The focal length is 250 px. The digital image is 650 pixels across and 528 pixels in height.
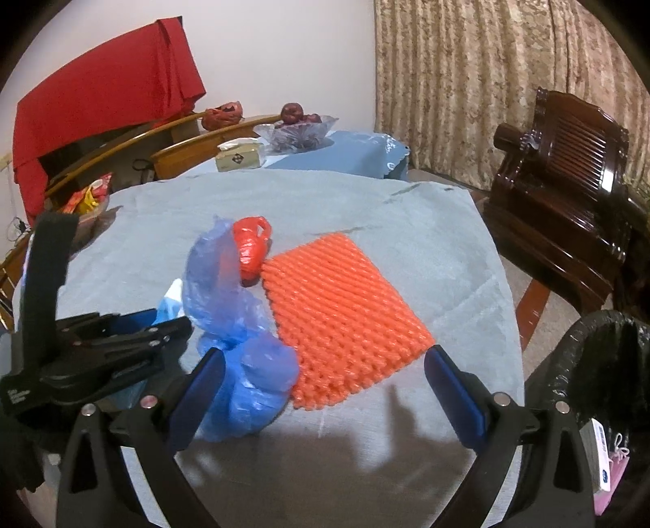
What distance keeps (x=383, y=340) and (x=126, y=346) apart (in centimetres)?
16.1

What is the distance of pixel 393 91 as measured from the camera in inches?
70.38

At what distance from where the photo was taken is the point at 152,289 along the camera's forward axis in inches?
9.85

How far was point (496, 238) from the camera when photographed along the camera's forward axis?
1008 millimetres

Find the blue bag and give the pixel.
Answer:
(240, 337)

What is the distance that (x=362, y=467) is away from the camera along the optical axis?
0.370 ft

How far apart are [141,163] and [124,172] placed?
0.425 feet

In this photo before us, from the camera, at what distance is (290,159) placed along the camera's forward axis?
1.981ft

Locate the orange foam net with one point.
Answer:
(341, 313)

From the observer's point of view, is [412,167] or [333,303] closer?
[333,303]

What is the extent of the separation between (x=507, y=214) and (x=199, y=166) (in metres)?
1.273

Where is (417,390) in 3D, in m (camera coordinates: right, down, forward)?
(0.061, 0.075, 0.145)

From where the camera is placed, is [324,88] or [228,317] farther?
[324,88]

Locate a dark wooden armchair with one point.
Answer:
(569,195)

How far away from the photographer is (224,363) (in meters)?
0.110

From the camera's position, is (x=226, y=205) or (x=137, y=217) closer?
(x=226, y=205)

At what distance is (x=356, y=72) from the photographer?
1.691 metres

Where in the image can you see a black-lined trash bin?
(601, 386)

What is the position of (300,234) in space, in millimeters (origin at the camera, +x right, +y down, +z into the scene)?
(-30, -53, 304)

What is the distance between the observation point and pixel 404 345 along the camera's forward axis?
150 millimetres

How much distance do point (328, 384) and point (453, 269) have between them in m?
0.169
